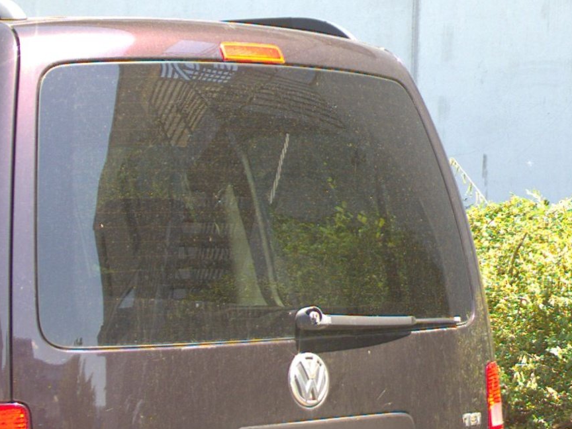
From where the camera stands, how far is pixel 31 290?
4335 millimetres

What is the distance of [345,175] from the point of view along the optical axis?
4902 mm

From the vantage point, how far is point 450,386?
192 inches

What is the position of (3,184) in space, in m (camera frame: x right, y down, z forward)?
(-0.54, -0.06, 4.35)

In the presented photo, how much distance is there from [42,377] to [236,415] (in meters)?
0.50

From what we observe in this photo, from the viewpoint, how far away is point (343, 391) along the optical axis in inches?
184

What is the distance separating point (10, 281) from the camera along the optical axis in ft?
14.1

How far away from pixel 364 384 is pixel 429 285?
360mm

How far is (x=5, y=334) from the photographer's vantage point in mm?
4278

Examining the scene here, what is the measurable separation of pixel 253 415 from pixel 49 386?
1.52 feet

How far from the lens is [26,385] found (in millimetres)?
4306

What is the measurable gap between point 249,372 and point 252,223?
96 centimetres

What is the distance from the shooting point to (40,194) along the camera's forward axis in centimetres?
431

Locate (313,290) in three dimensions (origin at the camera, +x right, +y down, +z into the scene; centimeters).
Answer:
(6, 16, 474)

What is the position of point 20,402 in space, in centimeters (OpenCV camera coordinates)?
(-50, 35, 426)

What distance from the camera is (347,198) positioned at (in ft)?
15.6
